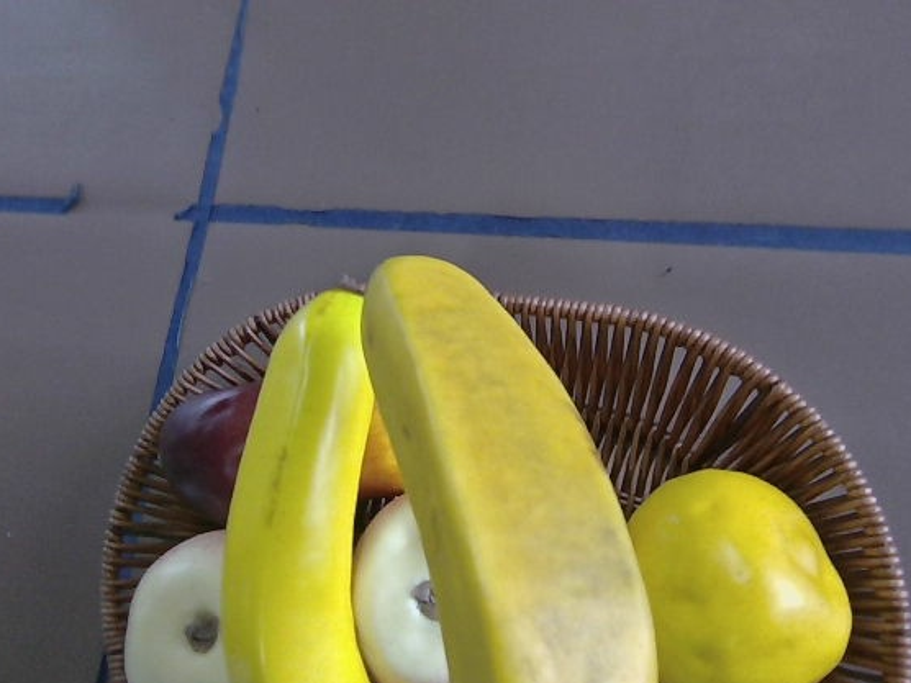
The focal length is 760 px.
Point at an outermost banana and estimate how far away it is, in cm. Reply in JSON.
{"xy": [526, 544], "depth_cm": 12.6}
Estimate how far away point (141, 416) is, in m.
0.390
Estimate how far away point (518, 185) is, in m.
0.352
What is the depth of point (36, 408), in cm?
41.0
